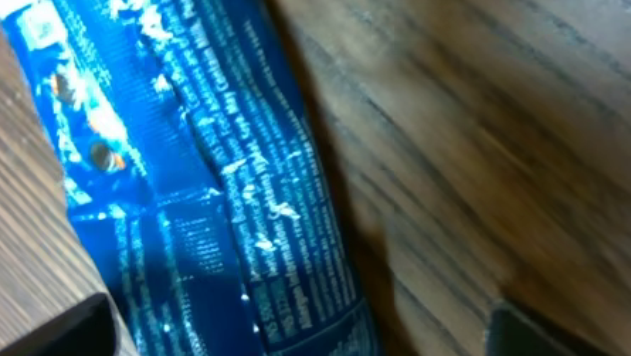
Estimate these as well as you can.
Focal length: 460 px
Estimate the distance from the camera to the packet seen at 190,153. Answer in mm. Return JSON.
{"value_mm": 79}

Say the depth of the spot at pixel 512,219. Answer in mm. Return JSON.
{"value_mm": 93}

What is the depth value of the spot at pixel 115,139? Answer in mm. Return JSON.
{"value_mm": 81}

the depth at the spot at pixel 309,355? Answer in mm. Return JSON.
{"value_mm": 87}

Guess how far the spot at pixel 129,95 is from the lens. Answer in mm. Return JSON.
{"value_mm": 79}

